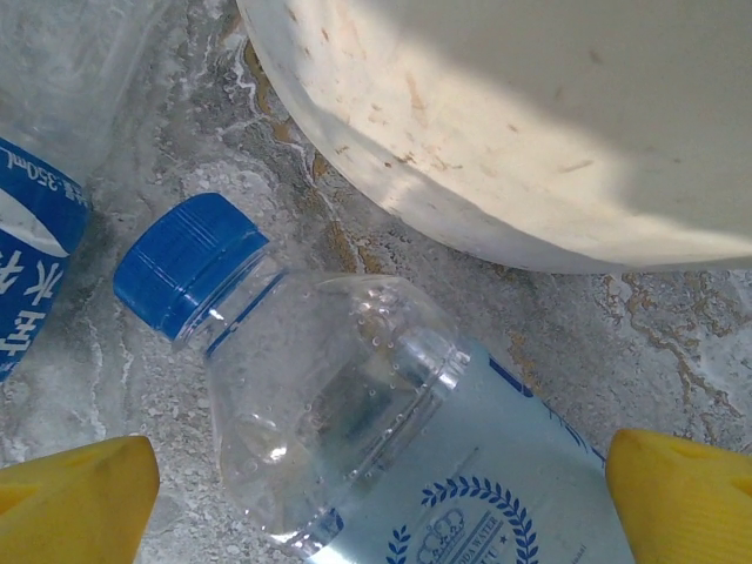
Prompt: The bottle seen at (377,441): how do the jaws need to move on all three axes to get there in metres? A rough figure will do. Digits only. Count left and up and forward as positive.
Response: [+0.00, +0.01, -0.01]

